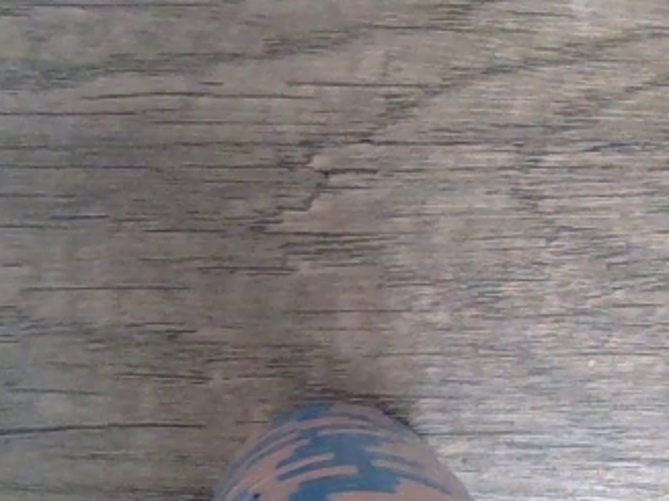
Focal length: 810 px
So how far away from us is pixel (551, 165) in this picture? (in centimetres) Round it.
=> 13 centimetres
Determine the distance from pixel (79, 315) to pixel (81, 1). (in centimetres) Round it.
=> 5 centimetres
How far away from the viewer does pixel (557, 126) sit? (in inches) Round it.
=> 5 inches
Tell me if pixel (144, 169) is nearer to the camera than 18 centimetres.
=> yes
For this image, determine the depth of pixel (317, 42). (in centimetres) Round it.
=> 13 centimetres
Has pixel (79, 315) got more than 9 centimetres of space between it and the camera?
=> yes
